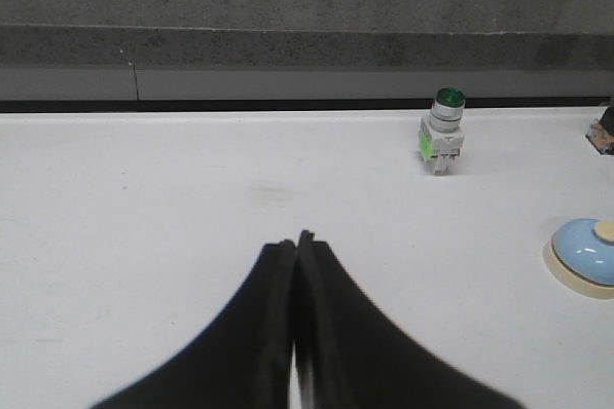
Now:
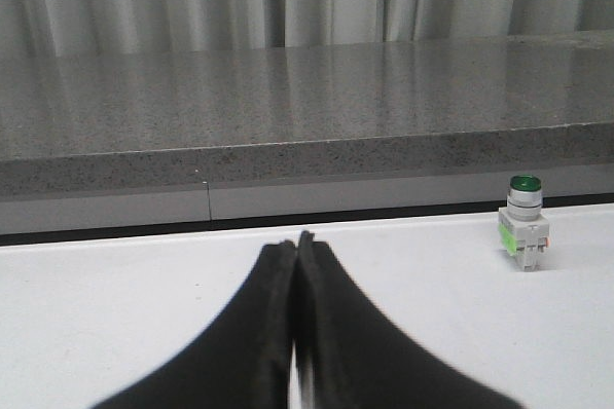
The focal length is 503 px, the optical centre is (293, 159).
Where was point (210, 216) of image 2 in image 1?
[134, 96]
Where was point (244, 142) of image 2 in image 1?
[173, 23]
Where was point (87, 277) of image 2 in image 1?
[6, 158]
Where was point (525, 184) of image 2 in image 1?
[449, 99]
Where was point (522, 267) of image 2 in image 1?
[433, 171]
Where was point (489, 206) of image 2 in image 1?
[413, 103]
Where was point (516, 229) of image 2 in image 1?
[434, 140]
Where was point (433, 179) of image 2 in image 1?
[366, 75]
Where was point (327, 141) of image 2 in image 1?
[263, 30]
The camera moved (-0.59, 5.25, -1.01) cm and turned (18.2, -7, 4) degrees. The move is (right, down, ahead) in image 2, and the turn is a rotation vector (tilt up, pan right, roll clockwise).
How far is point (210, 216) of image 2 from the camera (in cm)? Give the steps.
Match in image 1: (134, 96)
Lens distortion: small
With the camera's turn undone = (134, 96) rotated by (-18.2, 7, -4) degrees = (200, 266)
Shift in y = 266 - 216 = 50 px
Pixels from centre = 266 - 159 = 107 px
Depth = (focal length * move down - pixels from centre * move ahead) / shift = (503 * 5.25 - 107 * (-1.01)) / 50 = (2640.75 - (-108.07)) / 50 = 2748.82 / 50 = 55.0 cm
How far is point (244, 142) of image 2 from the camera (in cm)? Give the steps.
Match in image 1: (173, 23)
Lens distortion: small
With the camera's turn undone = (173, 23) rotated by (-18.2, 7, -4) degrees = (236, 193)
Shift in y = 193 - 142 = 51 px
Pixels from centre = 193 - 159 = 34 px
Depth = (focal length * move down - pixels from centre * move ahead) / shift = (503 * 5.25 - 34 * (-1.01)) / 51 = (2640.75 - (-34.34)) / 51 = 2675.09 / 51 = 52.5 cm
